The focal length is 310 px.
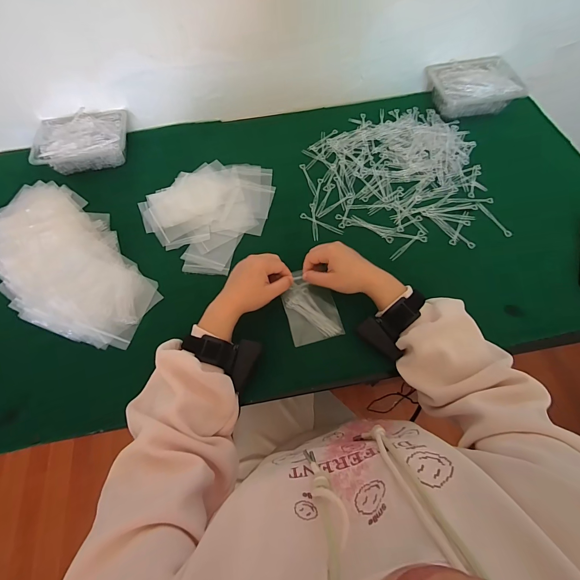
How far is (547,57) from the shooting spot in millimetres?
778

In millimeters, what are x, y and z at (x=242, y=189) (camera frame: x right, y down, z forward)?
(-92, -194, 596)

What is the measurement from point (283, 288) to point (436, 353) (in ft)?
0.733

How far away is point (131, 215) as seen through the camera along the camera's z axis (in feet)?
1.893

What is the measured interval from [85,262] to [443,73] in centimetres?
79.0

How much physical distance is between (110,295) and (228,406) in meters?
0.257

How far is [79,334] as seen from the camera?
1.489 ft

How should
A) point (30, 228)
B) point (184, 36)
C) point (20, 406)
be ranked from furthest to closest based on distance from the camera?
point (184, 36) > point (30, 228) > point (20, 406)

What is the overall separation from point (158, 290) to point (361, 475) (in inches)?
15.83

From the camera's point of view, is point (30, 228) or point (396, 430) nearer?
point (396, 430)

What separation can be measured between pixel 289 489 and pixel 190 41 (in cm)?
78.1

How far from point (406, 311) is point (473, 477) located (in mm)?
205

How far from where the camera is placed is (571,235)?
51.0 cm

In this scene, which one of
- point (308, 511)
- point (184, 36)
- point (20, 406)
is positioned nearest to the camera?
point (308, 511)

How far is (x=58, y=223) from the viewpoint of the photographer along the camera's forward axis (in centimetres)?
51.2

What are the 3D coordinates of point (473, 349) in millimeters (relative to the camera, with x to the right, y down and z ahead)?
(229, 74, 387)

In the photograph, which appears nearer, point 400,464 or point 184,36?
point 400,464

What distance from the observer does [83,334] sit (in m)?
0.456

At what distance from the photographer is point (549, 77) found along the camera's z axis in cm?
80.7

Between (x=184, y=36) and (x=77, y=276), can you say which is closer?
(x=77, y=276)

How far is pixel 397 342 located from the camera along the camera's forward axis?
430mm

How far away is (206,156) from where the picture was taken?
63.5cm

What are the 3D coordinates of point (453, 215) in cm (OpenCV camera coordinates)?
(29.7, -13.5, 56.2)
